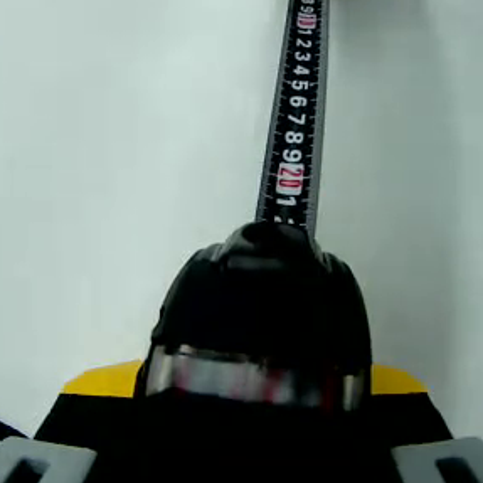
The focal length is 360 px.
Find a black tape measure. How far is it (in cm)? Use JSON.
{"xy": [293, 150], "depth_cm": 15.0}
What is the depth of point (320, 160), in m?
0.153
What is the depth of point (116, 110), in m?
0.167
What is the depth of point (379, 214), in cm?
15.9
